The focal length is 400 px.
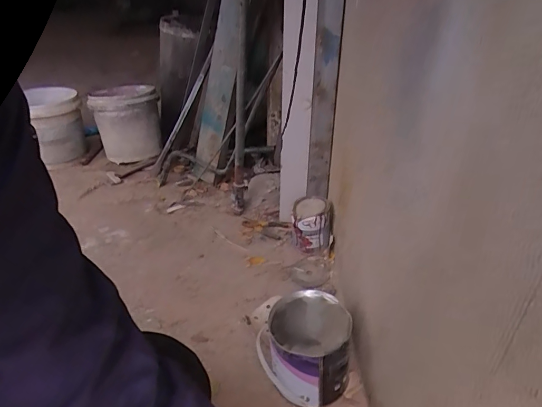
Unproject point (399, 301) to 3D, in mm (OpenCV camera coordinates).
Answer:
(170, 129, 530)

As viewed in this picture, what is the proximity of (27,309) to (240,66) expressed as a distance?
1.038m

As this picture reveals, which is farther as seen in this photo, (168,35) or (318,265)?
(168,35)

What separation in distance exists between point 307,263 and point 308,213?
13.6cm

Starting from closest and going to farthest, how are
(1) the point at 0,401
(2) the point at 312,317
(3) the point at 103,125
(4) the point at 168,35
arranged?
(1) the point at 0,401 < (2) the point at 312,317 < (3) the point at 103,125 < (4) the point at 168,35

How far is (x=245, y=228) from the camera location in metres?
1.248

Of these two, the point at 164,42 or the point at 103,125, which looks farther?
the point at 164,42

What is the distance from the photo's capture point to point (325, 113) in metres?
1.180

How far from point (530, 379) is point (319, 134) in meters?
0.985

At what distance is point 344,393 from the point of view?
76.7 centimetres

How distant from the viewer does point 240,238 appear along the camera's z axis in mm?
1213

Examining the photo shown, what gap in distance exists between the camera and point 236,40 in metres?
1.145

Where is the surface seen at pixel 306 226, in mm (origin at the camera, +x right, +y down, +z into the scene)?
(97, 62, 1087)

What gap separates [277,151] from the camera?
1519 millimetres

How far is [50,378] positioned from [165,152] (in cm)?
139.4

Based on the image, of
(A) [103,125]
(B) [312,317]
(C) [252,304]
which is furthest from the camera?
(A) [103,125]

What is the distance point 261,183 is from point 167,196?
34.3cm

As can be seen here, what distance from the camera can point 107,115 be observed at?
1.590 m

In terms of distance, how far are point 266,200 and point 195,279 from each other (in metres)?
0.390

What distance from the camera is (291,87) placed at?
1137 mm

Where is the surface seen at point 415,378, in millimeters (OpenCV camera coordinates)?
(169, 206, 471)

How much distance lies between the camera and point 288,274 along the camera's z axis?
1.065 meters

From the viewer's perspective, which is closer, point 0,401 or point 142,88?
point 0,401
